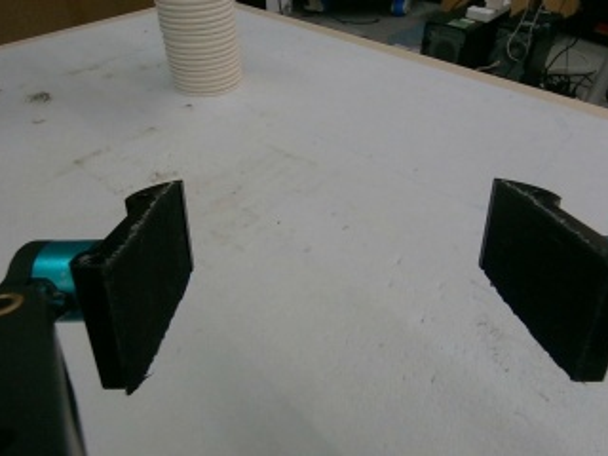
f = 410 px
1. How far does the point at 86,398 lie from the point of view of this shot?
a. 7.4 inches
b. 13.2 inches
a
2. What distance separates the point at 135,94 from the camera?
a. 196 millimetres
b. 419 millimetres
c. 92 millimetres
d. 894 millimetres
b
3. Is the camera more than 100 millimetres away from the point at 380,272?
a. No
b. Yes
b
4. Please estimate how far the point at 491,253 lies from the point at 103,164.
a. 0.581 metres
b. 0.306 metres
b
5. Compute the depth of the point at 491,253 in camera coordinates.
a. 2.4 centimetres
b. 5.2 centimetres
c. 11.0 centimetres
c
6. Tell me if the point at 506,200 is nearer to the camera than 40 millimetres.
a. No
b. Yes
a
